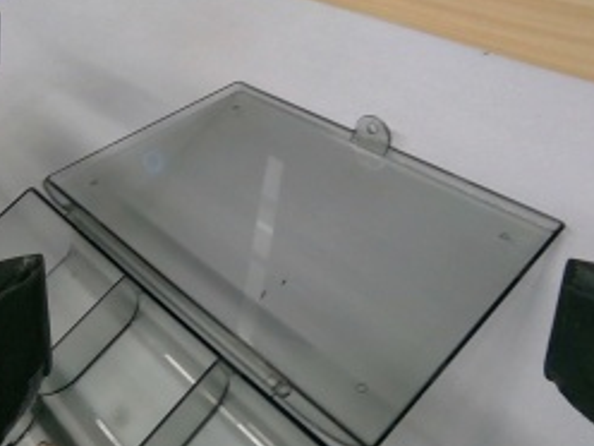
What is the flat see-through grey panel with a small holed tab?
It is the open lid of a plastic compartment box.
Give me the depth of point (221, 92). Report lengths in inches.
11.9
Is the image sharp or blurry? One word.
Blurry
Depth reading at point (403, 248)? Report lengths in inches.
8.7
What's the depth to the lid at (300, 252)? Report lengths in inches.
9.0
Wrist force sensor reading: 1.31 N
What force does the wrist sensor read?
1.31 N
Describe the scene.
An open, smoky clear-plastic box with compartments lies on a pale surface, its flat lid folded back. Dark gripper fingers show at the left and right edges, and a strip of light wood-grained material is at the top right.
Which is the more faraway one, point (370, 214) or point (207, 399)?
point (370, 214)
